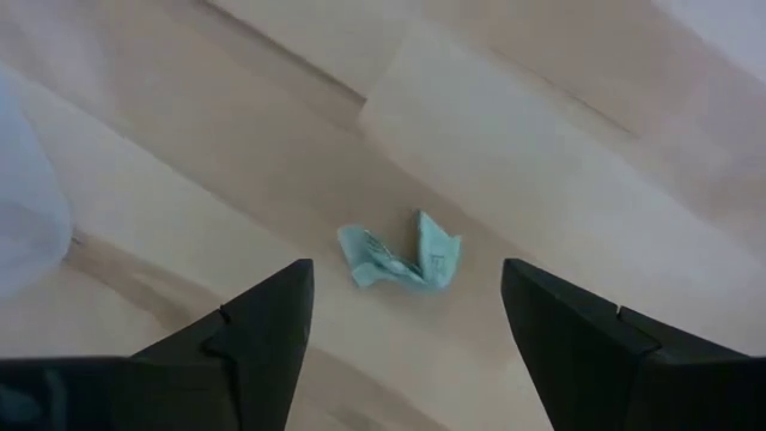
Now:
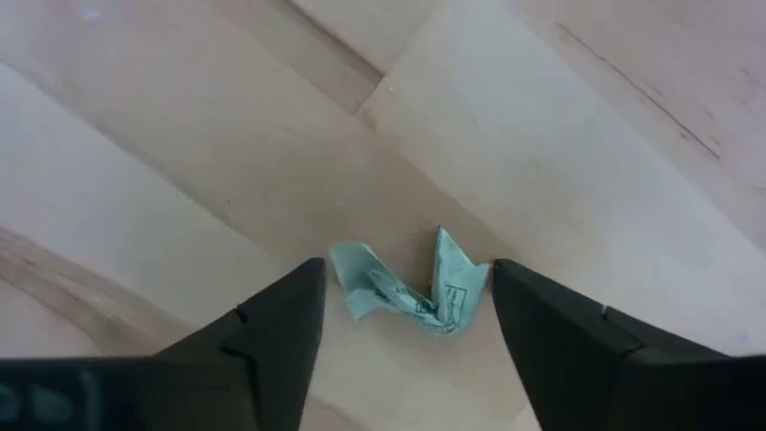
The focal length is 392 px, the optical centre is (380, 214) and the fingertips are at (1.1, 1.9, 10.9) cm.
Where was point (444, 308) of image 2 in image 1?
[428, 271]
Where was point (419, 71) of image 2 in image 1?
[390, 94]
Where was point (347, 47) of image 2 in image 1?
[335, 81]
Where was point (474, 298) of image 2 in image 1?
[452, 264]
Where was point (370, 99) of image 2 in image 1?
[358, 118]
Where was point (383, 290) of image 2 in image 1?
[380, 260]
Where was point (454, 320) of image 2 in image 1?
[435, 277]
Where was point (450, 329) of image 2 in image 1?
[433, 285]
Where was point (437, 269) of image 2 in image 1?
[420, 242]
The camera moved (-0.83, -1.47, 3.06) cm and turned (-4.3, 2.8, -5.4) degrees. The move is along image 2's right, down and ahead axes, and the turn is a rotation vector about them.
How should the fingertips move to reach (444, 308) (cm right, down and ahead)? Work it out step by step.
In image 1: (428, 271)
Lens distortion: small
With the camera's turn undone = (428, 271) rotated by (4.3, -2.8, 5.4) degrees = (404, 244)
Parallax in y = 244 - 308 = -64 px
Pixels from centre = 244 - 214 = 30 px
Depth = (focal length · move down - pixels from centre · move ahead) / parallax = (392 · (-1.47) - 30 · 3.06) / (-64) = (-576.24 - 91.8) / (-64) = -668.04 / (-64) = 10.4 cm
Right of the camera = (x - centre x) · depth / focal length = (444 - 380) · 10.4 / 392 = 1.7 cm
Down from the camera = (y - centre y) · depth / focal length = (308 - 214) · 10.4 / 392 = 2.5 cm
Offset = (right, down, depth) - fingertips = (1.7, 2.5, 10.4) - (1.1, 1.9, 10.9) = (0.6, 0.6, -0.5) cm
Would closing now pinch that exact spot? yes
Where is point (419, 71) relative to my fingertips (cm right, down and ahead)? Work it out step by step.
In image 1: (390, 94)
Lens distortion: small
With the camera's turn undone = (390, 94) rotated by (4.3, -2.8, 5.4) degrees = (384, 62)
Parallax in x = 384 - 419 = -35 px
Pixels from centre = 384 - 380 = 4 px
Depth = (focal length · move right - pixels from centre · move ahead) / parallax = (392 · (-0.83) - 4 · 3.06) / (-35) = (-325.36 - 12.24) / (-35) = -337.6 / (-35) = 9.6 cm
Right of the camera = (x - centre x) · depth / focal length = (419 - 380) · 9.6 / 392 = 1.0 cm
Down from the camera = (y - centre y) · depth / focal length = (71 - 214) · 9.6 / 392 = -3.5 cm
Offset = (right, down, depth) - fingertips = (1.0, -3.5, 9.6) - (1.1, 1.9, 10.9) = (-0.1, -5.4, -1.3) cm
Would closing now pinch that exact spot? no
